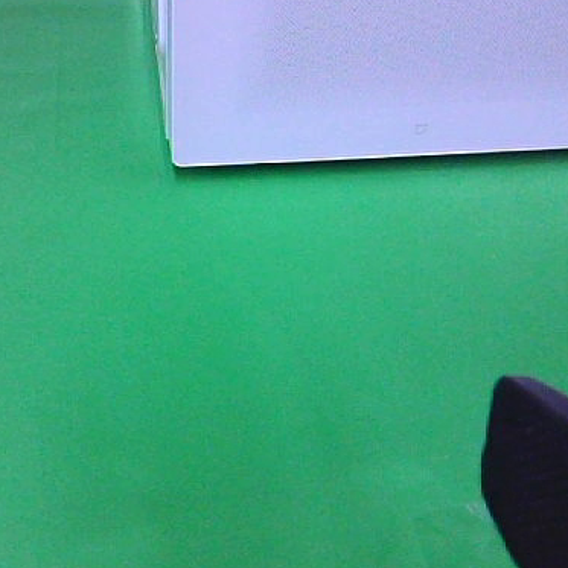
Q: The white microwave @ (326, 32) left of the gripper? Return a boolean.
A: False
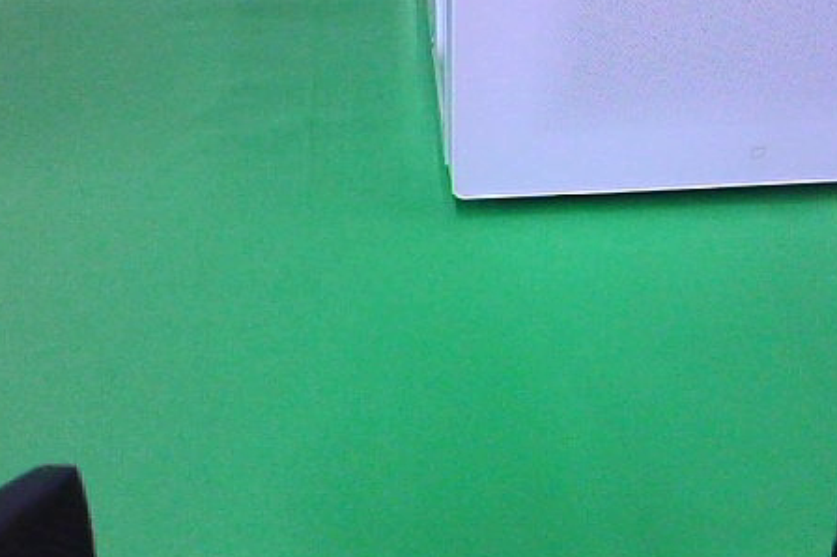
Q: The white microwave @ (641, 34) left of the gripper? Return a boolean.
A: False
